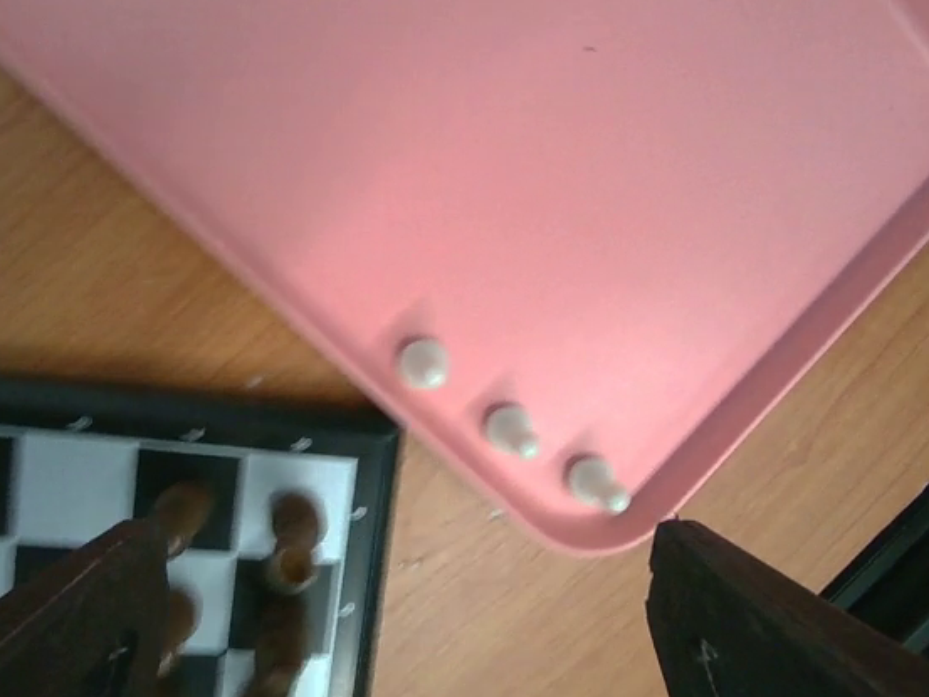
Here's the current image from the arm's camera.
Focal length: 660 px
From the wrist camera view, how far is the pink tray located at (578, 136) from the fingertips? 16.1 cm
